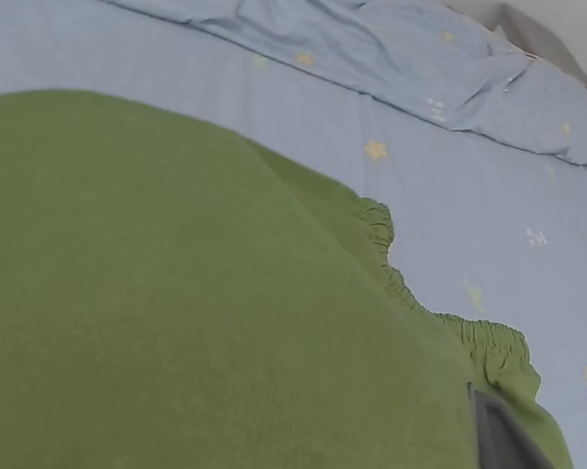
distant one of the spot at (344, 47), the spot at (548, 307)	the spot at (344, 47)
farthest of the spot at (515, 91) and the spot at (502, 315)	the spot at (515, 91)
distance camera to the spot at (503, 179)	583mm
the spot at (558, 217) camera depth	580mm
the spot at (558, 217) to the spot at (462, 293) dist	333mm
